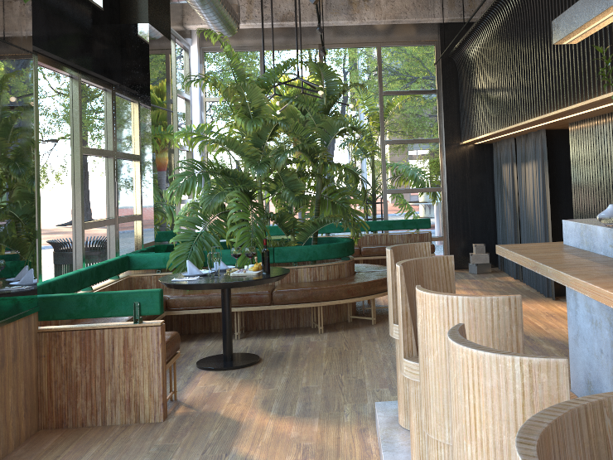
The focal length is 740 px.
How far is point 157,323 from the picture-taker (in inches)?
198

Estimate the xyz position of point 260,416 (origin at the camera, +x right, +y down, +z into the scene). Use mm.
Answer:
(-283, 1197, 5007)

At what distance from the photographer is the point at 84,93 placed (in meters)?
7.23

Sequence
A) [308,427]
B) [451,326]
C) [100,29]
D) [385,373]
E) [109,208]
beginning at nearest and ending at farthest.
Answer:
1. [451,326]
2. [308,427]
3. [385,373]
4. [100,29]
5. [109,208]

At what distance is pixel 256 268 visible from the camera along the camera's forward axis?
6413 mm

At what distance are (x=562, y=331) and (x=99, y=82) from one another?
5.13 m

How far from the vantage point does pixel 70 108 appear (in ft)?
22.6

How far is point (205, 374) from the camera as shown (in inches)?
245

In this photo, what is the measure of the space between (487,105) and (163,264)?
4622 millimetres

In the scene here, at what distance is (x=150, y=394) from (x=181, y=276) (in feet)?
5.37

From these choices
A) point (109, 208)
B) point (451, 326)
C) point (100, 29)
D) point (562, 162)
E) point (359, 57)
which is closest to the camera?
point (451, 326)

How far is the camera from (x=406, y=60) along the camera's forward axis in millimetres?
11932

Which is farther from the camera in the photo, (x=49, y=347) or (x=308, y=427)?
(x=49, y=347)

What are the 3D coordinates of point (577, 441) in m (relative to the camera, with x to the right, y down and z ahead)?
(0.44, 0.34, 1.18)

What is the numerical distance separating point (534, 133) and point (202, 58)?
5.76 m

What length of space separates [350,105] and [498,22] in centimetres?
310

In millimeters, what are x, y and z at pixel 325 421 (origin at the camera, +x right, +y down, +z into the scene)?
(135, 1192, 4801)

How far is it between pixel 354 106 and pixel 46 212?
21.8 feet

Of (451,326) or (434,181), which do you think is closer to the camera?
(451,326)

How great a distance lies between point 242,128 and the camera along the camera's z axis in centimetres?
871

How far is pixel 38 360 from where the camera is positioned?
5071 millimetres

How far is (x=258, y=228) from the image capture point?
7.82 meters
